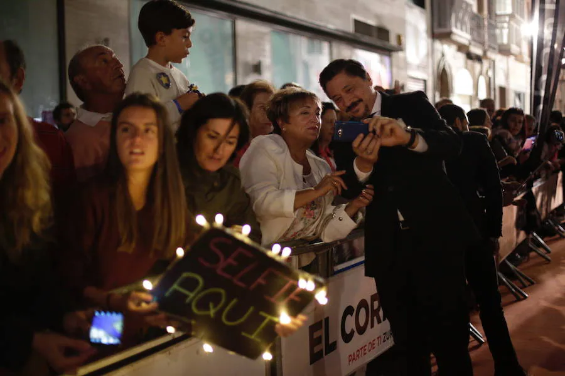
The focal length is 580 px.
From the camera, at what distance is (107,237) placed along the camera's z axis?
2314 millimetres

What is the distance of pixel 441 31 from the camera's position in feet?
66.0

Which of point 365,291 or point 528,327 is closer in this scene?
point 365,291

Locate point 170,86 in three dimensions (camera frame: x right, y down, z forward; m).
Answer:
(-0.70, -0.64, 3.66)

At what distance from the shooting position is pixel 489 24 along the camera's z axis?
26047 mm

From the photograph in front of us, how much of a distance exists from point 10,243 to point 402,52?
16396 millimetres

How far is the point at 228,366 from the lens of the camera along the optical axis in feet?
9.29

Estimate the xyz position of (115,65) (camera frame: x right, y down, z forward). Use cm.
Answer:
(-101, -74, 351)

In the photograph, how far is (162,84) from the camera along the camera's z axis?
3621 mm

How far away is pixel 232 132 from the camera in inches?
117

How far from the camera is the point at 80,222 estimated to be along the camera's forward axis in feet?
7.47

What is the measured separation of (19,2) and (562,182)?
399 inches

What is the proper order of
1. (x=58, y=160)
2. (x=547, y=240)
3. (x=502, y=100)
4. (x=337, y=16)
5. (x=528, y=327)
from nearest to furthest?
(x=58, y=160)
(x=528, y=327)
(x=547, y=240)
(x=337, y=16)
(x=502, y=100)

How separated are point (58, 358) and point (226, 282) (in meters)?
0.61

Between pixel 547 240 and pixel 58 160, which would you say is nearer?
pixel 58 160

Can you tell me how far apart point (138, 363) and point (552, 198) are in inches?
399

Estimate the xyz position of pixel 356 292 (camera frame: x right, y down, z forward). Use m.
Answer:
(0.52, 0.73, 4.04)

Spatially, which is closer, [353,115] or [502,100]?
[353,115]

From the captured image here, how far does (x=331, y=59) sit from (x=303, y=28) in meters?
1.41

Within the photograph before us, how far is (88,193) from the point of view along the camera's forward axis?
7.64ft

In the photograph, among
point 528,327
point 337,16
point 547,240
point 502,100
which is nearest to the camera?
point 528,327

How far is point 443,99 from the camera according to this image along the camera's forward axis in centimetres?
829

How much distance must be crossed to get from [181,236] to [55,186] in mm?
660
